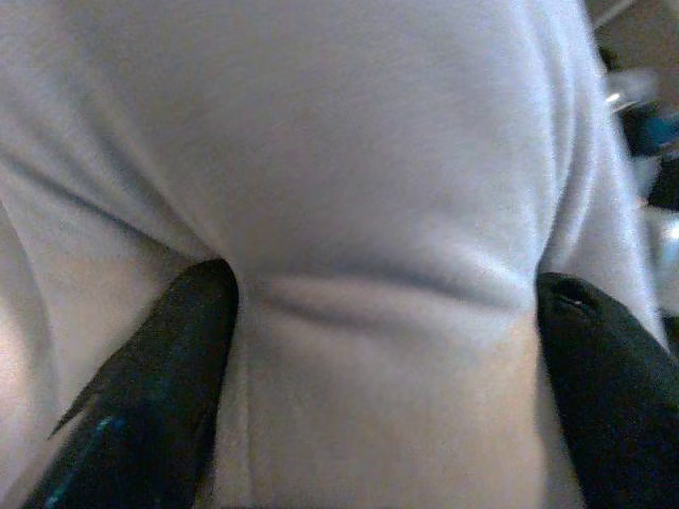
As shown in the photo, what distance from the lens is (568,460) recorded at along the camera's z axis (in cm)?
7.5

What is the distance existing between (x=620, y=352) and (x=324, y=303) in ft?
0.155

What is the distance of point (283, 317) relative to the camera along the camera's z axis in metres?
0.074

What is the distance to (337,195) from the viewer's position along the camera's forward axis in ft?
0.210

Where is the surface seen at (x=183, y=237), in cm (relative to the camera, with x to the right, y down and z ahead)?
(-2.9, -0.4, 8.1)

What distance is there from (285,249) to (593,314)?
2.13 inches

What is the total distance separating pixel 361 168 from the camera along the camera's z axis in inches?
2.47

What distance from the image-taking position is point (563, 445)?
0.251 feet

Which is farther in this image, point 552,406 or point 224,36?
point 552,406

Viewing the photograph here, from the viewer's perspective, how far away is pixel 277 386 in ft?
0.244

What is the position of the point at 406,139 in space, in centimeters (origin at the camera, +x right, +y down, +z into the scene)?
(0.9, -1.7, 6.2)

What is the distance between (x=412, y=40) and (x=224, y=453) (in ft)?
0.241

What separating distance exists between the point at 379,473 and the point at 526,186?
5.3 centimetres

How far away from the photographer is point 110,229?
0.084 m

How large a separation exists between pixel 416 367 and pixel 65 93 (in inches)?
2.67

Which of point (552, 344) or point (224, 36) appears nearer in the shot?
point (224, 36)

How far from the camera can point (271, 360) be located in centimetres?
7.5

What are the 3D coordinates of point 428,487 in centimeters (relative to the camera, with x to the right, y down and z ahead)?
(1.3, 3.6, 6.8)

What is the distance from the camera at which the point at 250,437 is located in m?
0.076

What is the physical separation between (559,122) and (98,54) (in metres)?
0.077
